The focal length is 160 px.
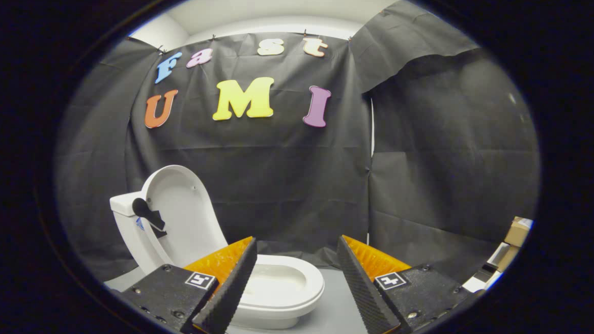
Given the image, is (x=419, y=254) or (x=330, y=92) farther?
(x=330, y=92)

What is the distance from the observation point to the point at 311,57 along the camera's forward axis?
92.2 centimetres

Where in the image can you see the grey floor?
(337,321)

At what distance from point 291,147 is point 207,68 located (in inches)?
37.97

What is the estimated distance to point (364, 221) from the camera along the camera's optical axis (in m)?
0.937

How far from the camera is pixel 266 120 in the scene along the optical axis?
96.5 centimetres

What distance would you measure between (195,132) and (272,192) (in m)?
0.696

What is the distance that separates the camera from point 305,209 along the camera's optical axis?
3.566ft

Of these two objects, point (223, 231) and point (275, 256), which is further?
point (223, 231)

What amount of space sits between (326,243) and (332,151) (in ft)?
2.525

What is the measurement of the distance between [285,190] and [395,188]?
66.9cm

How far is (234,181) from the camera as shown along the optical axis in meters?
1.000

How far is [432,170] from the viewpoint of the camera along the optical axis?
518mm

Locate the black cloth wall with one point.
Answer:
[295, 183]

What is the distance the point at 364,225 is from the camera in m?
0.936

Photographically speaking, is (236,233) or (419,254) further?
(236,233)

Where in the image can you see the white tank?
(123,203)

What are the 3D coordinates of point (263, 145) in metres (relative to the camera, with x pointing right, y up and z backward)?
(-0.206, 0.153, -0.986)

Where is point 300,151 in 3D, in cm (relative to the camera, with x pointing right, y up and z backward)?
(1.9, 10.8, -102.7)

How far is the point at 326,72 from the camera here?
94.5cm
